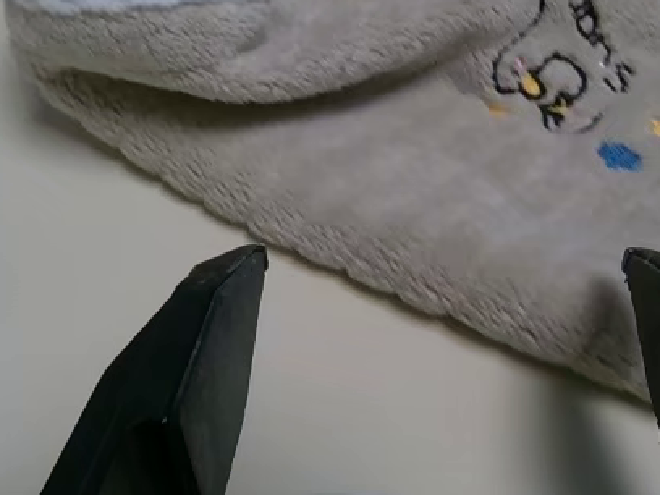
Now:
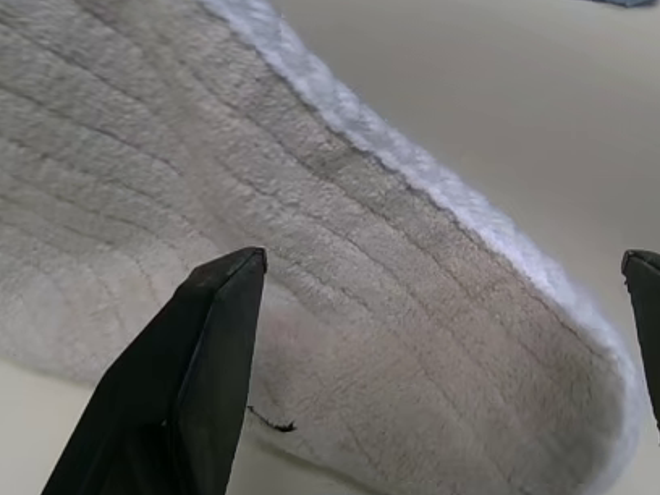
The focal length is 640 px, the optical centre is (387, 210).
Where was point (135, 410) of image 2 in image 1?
on the gripper
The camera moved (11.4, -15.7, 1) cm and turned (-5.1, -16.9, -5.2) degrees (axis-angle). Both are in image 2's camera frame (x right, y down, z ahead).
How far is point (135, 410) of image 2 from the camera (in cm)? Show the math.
Match in image 1: it moves with the camera, so can't triangulate
Depth by eye ≈ 7.6 cm
